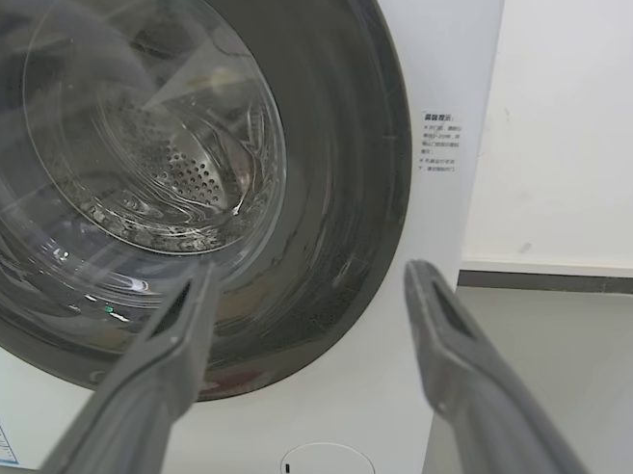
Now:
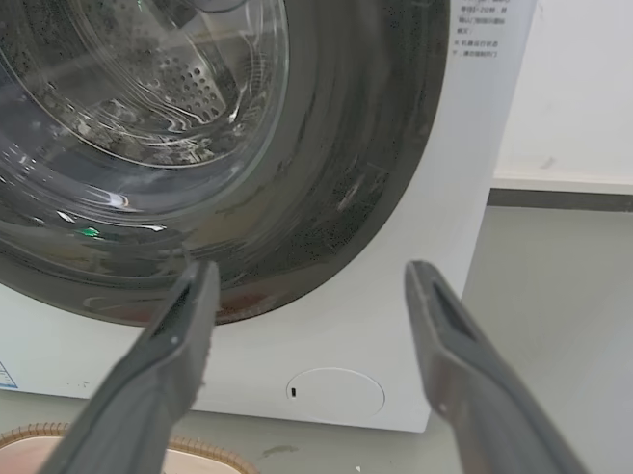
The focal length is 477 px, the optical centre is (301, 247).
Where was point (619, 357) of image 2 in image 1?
[602, 433]
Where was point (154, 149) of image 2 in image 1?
[167, 239]
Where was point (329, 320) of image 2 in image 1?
[321, 394]
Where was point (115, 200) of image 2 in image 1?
[136, 285]
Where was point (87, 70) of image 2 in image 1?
[107, 167]
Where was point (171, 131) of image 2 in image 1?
[183, 223]
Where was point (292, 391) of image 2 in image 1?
[286, 467]
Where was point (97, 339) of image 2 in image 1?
hidden
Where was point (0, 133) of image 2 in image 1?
[32, 223]
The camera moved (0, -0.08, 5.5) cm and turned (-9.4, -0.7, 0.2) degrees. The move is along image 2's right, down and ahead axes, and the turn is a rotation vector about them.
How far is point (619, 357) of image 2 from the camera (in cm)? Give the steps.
Match in image 1: (602, 433)
Lens distortion: too large to triangulate
Estimated depth ≈ 70.9 cm
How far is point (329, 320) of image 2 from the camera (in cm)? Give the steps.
Match in image 1: (321, 394)
Lens distortion: small
With the camera's turn undone = (321, 394) rotated by (9.4, 0.7, -0.2) degrees = (326, 312)
Shift in y = 312 − 320 = -8 px, too small to triangulate
Estimated depth ≈ 49.2 cm
